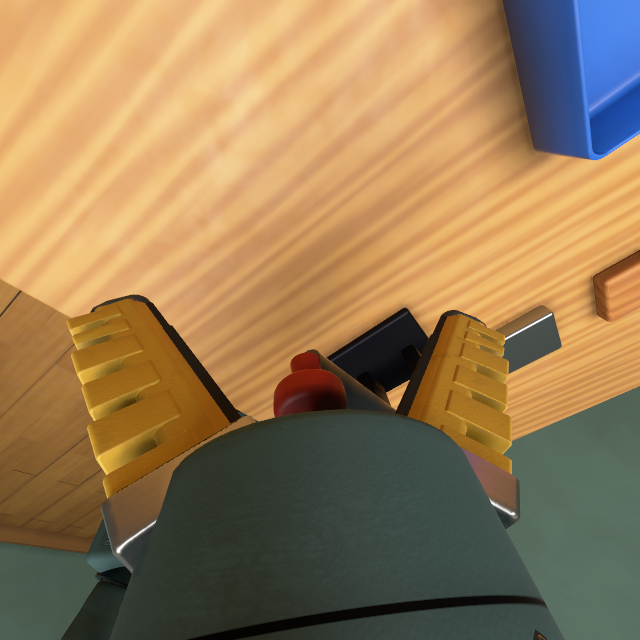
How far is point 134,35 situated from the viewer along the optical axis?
0.493 feet

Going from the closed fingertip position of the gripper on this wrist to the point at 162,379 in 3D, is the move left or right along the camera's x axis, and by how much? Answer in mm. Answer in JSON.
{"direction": "left", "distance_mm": 33}

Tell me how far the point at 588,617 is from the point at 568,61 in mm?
2428

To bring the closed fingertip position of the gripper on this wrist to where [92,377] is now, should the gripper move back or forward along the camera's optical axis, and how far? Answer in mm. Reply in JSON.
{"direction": "back", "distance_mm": 49}

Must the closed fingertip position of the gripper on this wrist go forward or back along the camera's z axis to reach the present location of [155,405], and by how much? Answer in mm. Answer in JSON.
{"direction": "back", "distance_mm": 56}

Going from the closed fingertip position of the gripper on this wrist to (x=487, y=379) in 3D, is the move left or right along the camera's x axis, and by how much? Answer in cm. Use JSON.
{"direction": "right", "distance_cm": 5.6}

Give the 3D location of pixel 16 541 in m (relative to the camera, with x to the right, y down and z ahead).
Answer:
(-2.194, 1.602, 1.984)

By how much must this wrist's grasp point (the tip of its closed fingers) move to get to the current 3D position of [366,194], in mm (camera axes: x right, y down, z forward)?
(43, -103, 96)

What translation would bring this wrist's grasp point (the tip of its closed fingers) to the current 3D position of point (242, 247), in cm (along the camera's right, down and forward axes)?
(-5.8, -6.5, 10.9)

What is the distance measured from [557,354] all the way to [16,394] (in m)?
1.994

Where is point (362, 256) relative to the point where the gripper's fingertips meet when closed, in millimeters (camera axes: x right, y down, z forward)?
(44, -62, 126)

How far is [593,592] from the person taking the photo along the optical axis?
144.1cm

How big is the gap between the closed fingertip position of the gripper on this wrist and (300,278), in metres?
0.139

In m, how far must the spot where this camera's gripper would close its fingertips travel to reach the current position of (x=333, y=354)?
0.191

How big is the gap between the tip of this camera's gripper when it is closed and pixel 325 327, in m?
0.169

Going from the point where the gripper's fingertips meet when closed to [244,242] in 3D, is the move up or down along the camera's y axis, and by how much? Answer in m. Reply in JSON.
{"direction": "up", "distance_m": 0.069}

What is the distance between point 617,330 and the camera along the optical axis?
0.347 metres

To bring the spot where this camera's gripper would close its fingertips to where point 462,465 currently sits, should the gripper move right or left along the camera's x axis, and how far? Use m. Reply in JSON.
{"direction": "right", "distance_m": 0.031}

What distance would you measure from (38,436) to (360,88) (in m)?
2.165

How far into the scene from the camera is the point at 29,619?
73.60 inches
